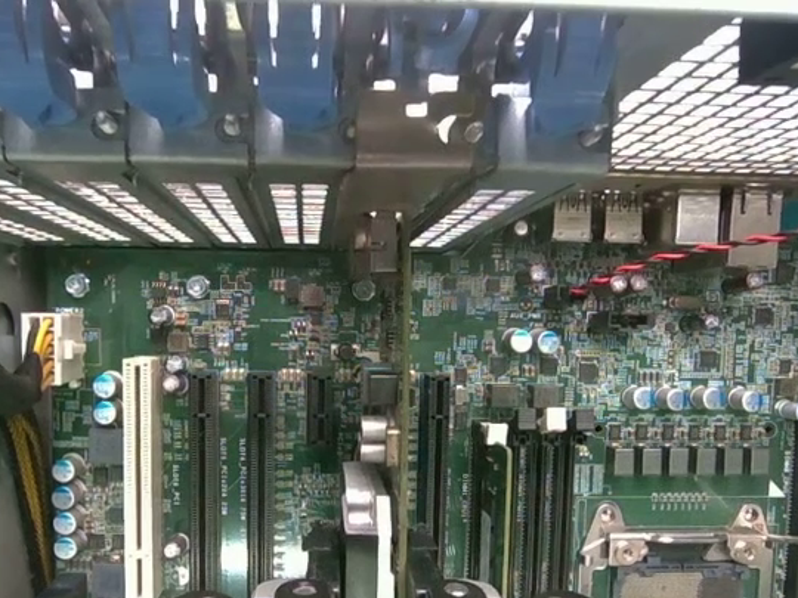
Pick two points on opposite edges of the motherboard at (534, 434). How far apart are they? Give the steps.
Real size ≈ 27.4 cm
Edge pixels: (54, 403), (793, 451)
Size in the image = √((793 - 54)² + (451 - 403)²) = 741 px
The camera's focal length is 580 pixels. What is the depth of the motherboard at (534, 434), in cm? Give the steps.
Depth = focal length · real size / size in the image = 580 · 27.4 / 741 = 21.4 cm
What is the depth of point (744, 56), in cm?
8.3
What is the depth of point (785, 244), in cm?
21.4
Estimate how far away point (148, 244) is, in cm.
19.7
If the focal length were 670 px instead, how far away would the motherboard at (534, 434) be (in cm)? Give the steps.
Depth = focal length · real size / size in the image = 670 · 27.4 / 741 = 24.8 cm
